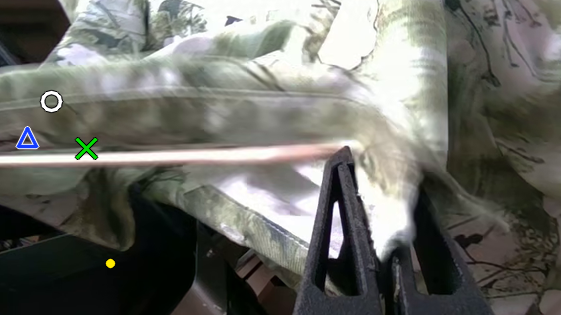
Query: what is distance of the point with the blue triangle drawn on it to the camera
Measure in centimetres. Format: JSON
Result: {"estimate_cm": 18.7}
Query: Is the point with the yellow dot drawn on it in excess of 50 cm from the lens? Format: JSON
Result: {"estimate": false}
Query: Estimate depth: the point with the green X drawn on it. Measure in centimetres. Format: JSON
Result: {"estimate_cm": 19.3}
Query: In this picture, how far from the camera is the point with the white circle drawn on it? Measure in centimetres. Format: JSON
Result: {"estimate_cm": 17.8}
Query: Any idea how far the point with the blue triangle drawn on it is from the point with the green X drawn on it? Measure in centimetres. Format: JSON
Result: {"estimate_cm": 2.2}
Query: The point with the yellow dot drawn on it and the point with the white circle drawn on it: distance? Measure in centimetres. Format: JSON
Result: {"estimate_cm": 27.4}
